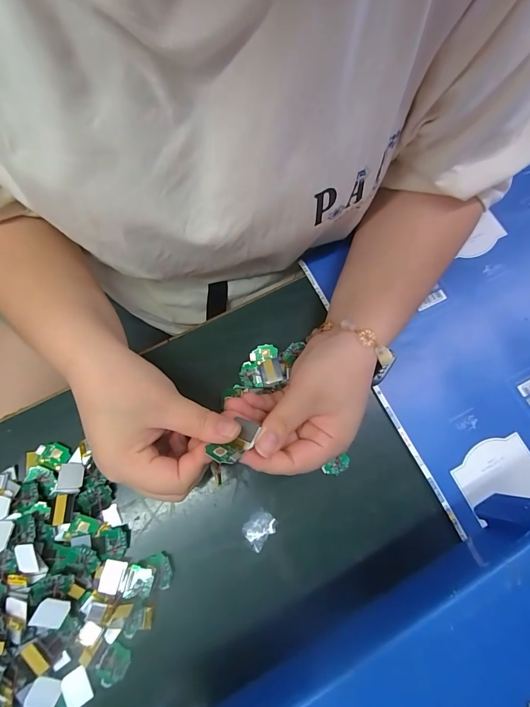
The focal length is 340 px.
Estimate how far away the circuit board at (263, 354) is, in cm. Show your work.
Edges: (249, 360), (278, 349)
Real size ~ 2.8 cm
Size in pixels = sqrt((278 - 249)**2 + (360 - 349)**2) = 31 px
Depth = focal length * real size / size in pixels = 340 * 2.8 / 31 = 30.7 cm
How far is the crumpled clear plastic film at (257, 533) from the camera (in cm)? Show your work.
Edges: (271, 514), (248, 543)
Real size ~ 3.1 cm
Size in pixels = sqrt((271 - 248)**2 + (543 - 514)**2) = 37 px
Depth = focal length * real size / size in pixels = 340 * 3.1 / 37 = 28.5 cm
